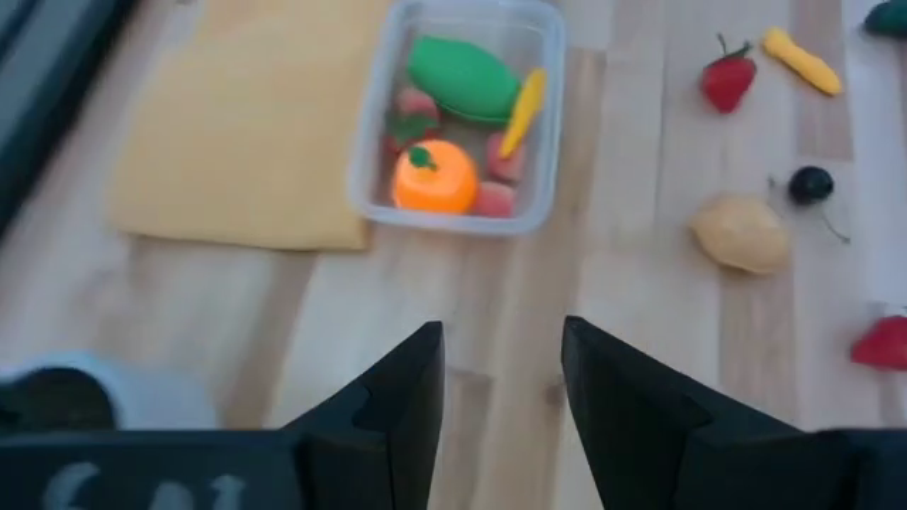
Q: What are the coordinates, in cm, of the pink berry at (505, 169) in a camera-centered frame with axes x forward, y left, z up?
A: 30.5, -3.1, 6.0
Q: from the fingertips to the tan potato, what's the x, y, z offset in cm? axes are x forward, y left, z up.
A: 16.0, -15.8, 3.5
